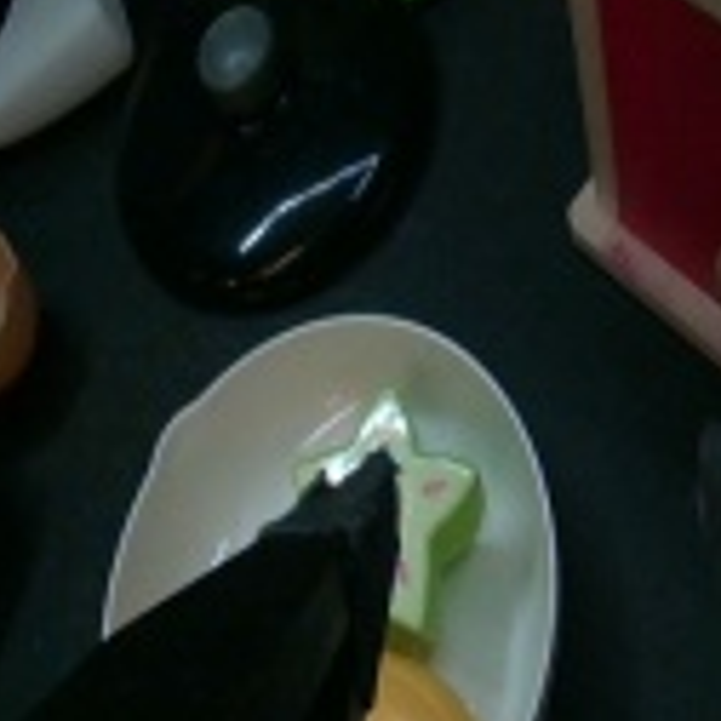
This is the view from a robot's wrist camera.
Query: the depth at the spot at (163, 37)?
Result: 35.7 cm.
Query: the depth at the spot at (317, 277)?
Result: 29.6 cm.
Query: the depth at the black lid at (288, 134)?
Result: 30.9 cm.
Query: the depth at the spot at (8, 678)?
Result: 28.0 cm.
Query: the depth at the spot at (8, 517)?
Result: 30.4 cm.
